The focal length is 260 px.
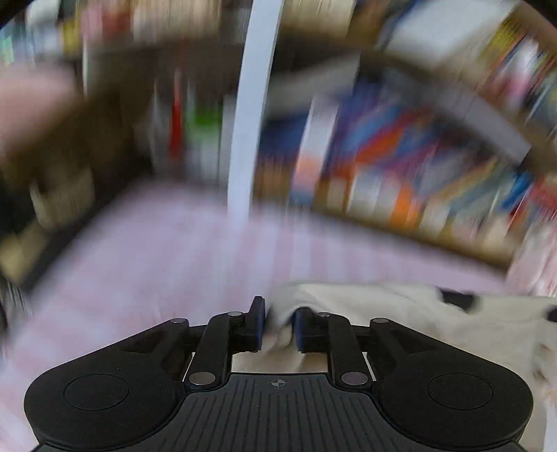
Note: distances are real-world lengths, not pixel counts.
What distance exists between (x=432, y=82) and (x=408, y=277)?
32.0cm

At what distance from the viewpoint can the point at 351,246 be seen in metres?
0.418

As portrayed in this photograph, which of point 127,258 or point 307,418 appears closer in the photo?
point 307,418

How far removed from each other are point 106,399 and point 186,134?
18.45 inches

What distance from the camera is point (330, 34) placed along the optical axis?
0.907ft

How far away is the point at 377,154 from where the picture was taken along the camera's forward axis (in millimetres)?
435

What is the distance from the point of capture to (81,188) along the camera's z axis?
11.34 inches

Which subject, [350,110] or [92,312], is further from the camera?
[350,110]

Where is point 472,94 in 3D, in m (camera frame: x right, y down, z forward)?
(0.308, -0.232, 0.280)

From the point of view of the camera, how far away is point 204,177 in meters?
0.486

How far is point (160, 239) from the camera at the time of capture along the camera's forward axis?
0.352m

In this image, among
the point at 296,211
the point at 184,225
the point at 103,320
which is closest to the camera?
the point at 103,320

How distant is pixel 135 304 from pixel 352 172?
0.414 meters

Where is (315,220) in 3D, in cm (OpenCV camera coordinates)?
(6.3, -3.3, 44.6)

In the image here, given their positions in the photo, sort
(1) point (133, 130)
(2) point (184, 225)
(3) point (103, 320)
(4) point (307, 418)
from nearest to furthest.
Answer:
1. (4) point (307, 418)
2. (3) point (103, 320)
3. (1) point (133, 130)
4. (2) point (184, 225)

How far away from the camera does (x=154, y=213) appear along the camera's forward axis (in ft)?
1.288

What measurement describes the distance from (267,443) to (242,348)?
53 millimetres

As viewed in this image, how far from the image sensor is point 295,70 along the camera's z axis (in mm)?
345

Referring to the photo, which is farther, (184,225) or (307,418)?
(184,225)

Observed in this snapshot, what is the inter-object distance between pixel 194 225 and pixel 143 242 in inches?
3.34

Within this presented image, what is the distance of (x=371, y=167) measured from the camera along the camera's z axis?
0.451 metres

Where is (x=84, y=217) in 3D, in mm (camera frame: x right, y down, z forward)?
(-288, -33, 305)

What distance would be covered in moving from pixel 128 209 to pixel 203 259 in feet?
0.584
